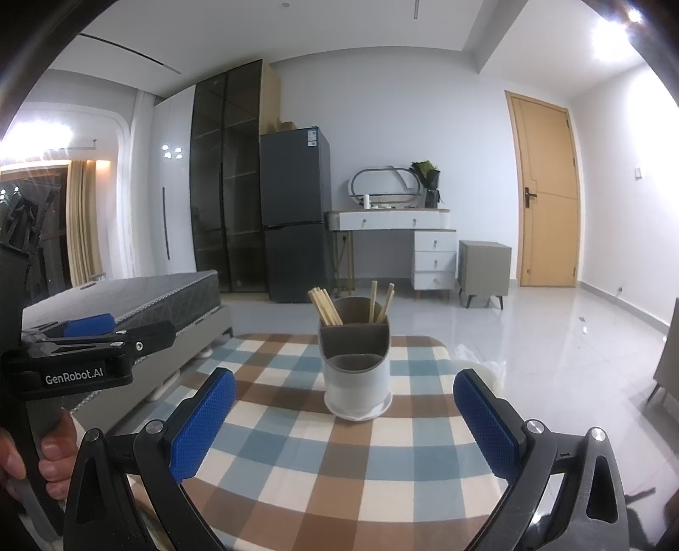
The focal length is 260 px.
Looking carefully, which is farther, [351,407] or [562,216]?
[562,216]

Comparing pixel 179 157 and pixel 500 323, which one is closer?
pixel 500 323

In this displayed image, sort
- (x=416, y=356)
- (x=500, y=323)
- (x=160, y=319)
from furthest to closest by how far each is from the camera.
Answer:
(x=500, y=323) → (x=160, y=319) → (x=416, y=356)

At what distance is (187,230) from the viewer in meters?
2.16

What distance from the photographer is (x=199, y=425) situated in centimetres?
7.6

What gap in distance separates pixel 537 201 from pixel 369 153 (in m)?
1.75

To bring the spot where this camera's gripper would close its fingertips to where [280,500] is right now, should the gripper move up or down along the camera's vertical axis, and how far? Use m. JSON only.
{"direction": "down", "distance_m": 0.215}

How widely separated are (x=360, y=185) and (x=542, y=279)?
2.11 meters

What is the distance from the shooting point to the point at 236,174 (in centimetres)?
194.1

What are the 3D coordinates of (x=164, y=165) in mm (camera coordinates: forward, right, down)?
(1993, -1891, -1343)

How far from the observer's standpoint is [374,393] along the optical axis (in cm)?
37.2

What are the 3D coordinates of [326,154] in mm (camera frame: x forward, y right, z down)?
(2016, -170, -1199)

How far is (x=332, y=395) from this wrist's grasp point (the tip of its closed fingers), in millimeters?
284

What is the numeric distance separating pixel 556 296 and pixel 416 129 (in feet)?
6.73

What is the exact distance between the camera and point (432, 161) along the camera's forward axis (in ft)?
6.78

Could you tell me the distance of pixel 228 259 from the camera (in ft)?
7.14

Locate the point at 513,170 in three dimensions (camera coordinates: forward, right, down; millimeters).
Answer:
(1957, 1621, -1213)

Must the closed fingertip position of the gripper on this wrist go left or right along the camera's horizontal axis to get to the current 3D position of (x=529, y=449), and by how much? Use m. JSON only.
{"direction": "right", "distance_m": 0.057}

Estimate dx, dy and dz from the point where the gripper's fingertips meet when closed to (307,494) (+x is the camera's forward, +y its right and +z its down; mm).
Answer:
(123, -49, 210)

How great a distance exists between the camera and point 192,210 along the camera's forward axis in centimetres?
208.4

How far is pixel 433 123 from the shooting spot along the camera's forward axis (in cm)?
195.8

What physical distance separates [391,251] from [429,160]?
0.95m

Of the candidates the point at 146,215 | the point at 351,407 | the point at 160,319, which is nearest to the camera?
the point at 351,407

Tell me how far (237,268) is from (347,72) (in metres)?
2.23

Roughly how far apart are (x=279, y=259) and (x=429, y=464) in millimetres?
1896

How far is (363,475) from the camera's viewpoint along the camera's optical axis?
281mm

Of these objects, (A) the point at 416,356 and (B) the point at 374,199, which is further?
(B) the point at 374,199
